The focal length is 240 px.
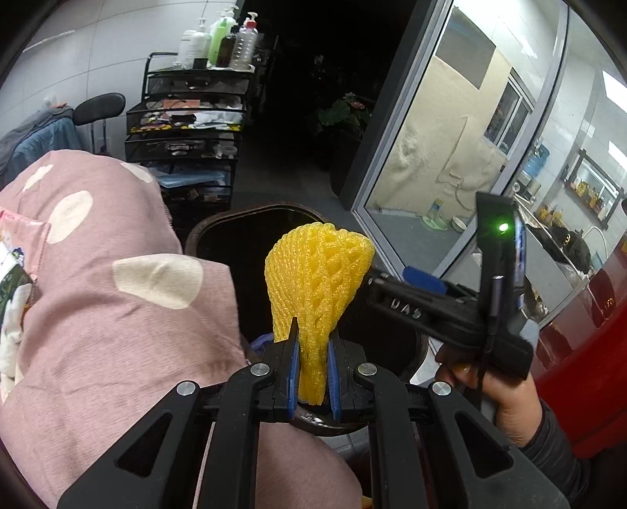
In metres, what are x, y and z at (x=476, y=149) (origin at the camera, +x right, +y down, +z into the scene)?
(1.387, -0.970, 1.543)

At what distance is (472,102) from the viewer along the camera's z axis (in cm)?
118.2

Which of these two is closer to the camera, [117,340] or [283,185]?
[117,340]

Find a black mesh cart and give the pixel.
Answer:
(188, 129)

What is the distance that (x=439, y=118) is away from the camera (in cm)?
126.0

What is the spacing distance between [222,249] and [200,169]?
0.502 metres

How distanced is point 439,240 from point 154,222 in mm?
1964

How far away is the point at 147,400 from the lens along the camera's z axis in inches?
3.47

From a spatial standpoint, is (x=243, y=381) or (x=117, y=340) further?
(x=117, y=340)

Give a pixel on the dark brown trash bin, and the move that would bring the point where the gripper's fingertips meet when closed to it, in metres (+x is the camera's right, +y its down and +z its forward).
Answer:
(250, 213), offset (-0.091, -0.106, 0.204)

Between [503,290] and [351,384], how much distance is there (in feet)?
0.350

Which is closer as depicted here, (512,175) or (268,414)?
(268,414)

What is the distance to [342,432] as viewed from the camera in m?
0.164

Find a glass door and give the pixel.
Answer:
(450, 156)

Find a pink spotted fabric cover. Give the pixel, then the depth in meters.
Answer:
(117, 293), 0.114 meters

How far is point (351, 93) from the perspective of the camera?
1998 mm

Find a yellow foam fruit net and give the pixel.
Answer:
(317, 274)

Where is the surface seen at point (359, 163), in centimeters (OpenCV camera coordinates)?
(30.7, -67.7, 152.4)

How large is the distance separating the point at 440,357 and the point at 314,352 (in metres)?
0.113

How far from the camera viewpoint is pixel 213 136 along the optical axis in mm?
527

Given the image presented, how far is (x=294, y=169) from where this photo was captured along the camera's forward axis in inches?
80.73

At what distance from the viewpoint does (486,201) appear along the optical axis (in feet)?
0.396
